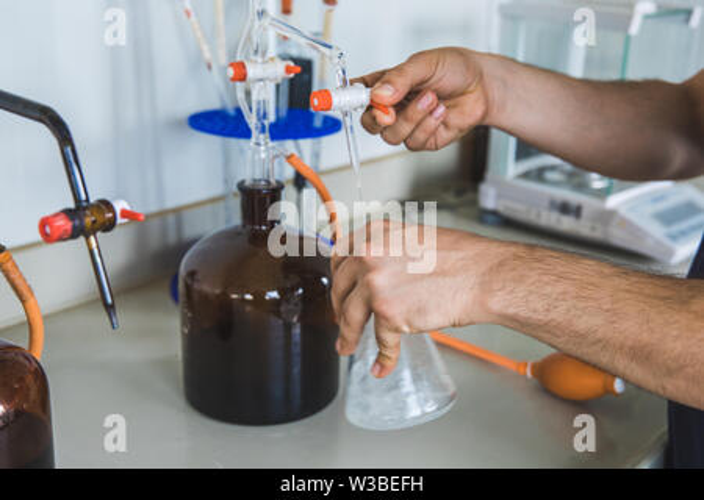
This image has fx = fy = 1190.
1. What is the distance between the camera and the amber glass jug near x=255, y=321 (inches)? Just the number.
37.9
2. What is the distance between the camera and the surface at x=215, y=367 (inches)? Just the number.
38.6
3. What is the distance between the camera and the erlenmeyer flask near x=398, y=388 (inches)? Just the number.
38.9
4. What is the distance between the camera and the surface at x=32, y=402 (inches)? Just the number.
31.7
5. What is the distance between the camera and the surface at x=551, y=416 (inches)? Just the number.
40.9
